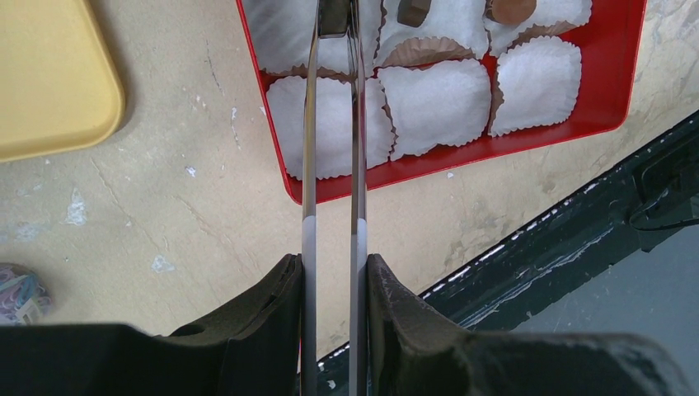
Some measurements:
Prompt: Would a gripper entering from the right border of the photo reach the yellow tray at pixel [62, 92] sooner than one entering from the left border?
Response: No

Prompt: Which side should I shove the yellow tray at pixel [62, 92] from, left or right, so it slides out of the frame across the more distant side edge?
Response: Left

